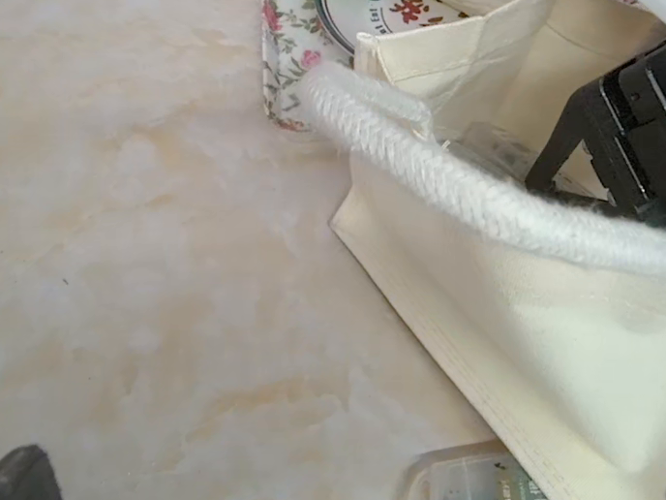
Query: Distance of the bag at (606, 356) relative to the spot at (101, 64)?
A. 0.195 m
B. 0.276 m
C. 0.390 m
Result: C
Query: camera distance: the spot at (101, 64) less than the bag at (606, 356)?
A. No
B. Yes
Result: A
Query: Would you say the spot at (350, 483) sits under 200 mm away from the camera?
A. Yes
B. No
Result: B
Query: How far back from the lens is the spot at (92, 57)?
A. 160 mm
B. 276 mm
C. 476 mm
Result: C
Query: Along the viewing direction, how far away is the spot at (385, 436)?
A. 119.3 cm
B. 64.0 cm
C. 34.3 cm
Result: C
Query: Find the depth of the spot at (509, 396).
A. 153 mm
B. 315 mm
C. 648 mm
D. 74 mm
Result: B
